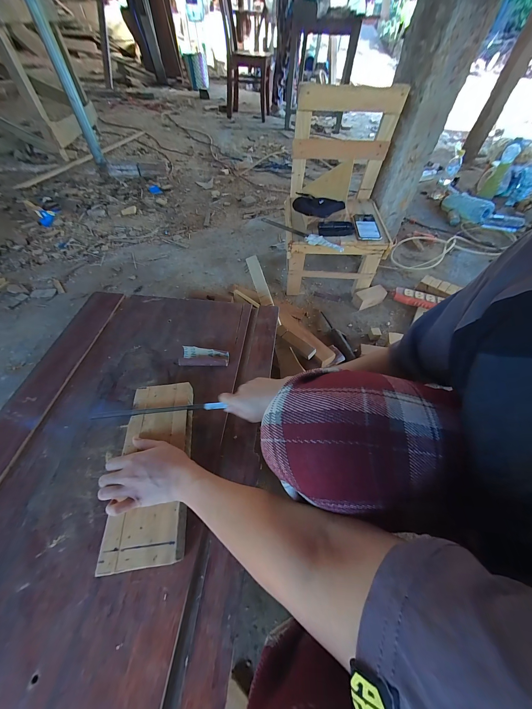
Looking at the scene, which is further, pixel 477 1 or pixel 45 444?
pixel 477 1

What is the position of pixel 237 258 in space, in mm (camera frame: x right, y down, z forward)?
(-130, -435, 1110)

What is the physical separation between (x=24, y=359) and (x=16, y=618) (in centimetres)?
71.9

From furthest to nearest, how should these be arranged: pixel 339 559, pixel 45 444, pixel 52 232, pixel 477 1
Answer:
pixel 52 232
pixel 477 1
pixel 45 444
pixel 339 559

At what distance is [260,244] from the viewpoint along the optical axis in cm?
116.0

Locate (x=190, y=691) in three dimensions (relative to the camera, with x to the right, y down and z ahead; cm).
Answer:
(-9.0, 40.0, 29.0)

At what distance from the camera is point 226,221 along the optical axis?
1322 millimetres

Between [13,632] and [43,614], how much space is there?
1.33 inches

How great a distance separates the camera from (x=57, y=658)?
30.1 centimetres

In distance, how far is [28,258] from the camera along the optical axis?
110.4cm

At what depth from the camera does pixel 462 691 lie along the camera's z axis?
0.304 ft

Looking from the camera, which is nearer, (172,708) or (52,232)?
(172,708)

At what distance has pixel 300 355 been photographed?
719mm

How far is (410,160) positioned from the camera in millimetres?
824

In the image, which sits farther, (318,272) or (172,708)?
(318,272)

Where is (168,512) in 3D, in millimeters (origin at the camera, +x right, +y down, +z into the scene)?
(-141, 229, 354)

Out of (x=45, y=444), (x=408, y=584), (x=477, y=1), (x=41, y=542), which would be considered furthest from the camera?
(x=477, y=1)

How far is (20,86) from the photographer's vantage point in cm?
150.3

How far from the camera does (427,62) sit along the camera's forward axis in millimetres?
645

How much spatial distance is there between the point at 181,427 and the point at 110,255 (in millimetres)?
1073

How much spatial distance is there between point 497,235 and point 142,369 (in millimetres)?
1729

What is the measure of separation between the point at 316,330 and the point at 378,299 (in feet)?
0.947

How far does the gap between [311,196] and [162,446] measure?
33.68 inches
